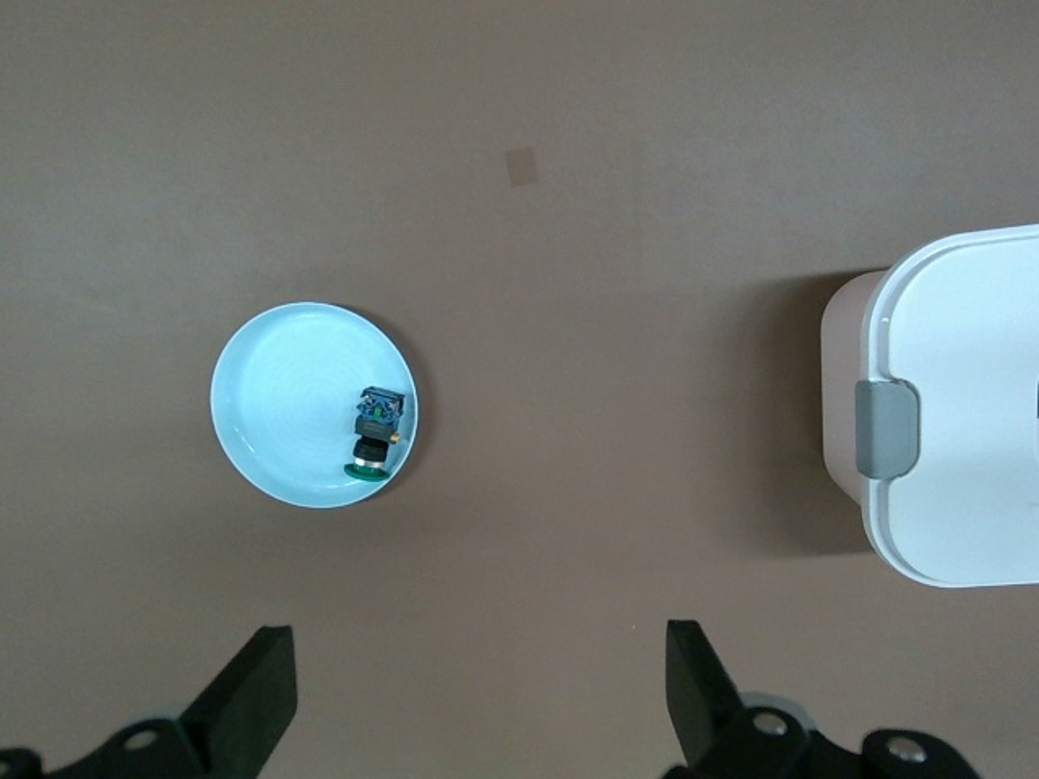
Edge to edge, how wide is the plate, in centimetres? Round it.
18 cm

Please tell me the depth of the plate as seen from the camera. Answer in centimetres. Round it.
56 cm

